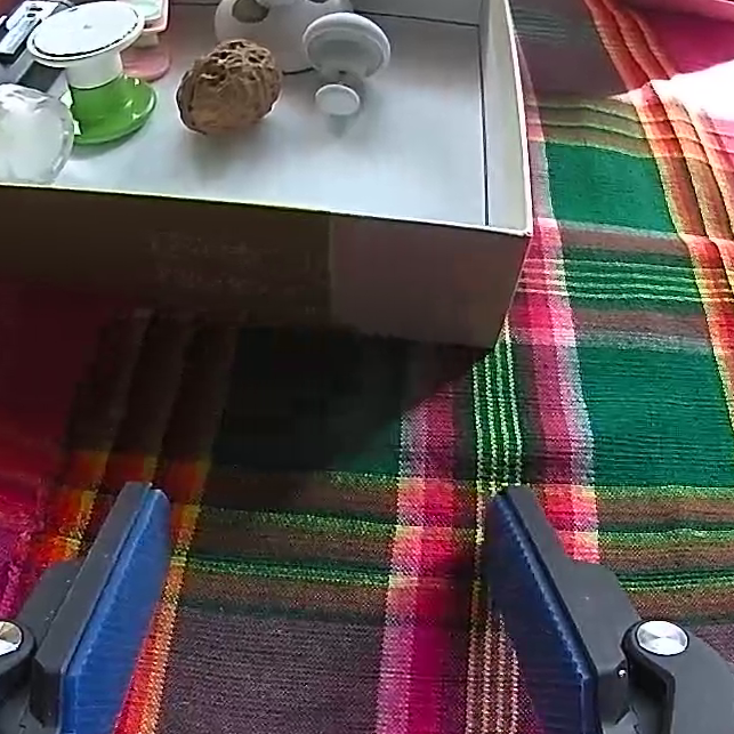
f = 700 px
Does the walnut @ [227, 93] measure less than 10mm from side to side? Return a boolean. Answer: false
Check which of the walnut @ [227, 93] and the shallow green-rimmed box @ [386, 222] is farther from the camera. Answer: the walnut
